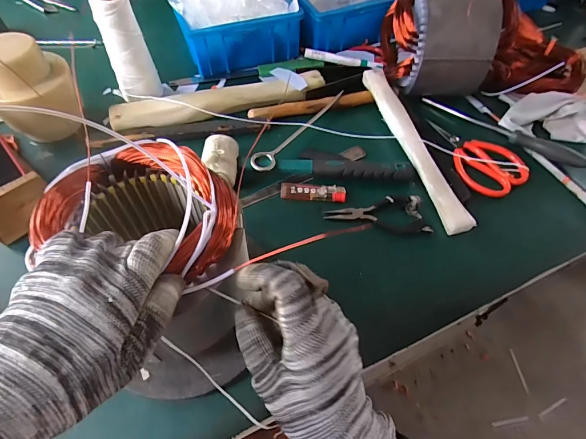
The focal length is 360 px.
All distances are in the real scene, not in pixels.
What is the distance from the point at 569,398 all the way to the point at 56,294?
137.3 cm

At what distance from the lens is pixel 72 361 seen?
180mm

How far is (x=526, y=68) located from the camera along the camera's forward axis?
1.967 ft

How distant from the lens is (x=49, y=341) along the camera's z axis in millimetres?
180

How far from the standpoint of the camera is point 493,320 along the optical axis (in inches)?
46.50

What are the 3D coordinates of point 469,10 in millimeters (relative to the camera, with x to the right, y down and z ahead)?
(227, -270, 462)

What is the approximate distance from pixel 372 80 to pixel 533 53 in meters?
0.320

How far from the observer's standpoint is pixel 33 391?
17.2 centimetres

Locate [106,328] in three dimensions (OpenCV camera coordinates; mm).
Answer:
(-99, 58, 190)

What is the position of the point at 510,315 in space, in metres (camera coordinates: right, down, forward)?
(0.702, 0.311, 1.159)

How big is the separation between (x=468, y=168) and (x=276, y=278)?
1.335 feet

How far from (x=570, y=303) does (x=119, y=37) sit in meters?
1.441

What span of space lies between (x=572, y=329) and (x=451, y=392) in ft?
1.544

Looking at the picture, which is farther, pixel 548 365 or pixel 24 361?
pixel 548 365

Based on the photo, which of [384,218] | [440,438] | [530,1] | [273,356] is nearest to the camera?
[273,356]

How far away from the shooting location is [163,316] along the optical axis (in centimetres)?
21.3

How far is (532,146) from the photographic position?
546 mm

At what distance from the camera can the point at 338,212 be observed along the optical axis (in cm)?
47.1

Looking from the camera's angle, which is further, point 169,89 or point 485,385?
point 485,385

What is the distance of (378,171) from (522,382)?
0.972 metres

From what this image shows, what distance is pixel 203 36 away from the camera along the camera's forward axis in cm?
57.0

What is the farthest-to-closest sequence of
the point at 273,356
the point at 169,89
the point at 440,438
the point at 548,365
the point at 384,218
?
the point at 548,365, the point at 440,438, the point at 169,89, the point at 384,218, the point at 273,356

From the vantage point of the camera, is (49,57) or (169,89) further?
(169,89)
